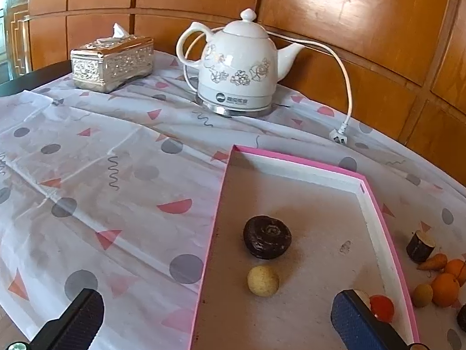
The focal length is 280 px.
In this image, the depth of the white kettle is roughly 41.8 cm.
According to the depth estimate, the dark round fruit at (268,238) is 24.2 cm from the camera.
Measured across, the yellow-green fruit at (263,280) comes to 2.5 cm.
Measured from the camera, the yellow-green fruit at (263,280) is 21.0 cm away.
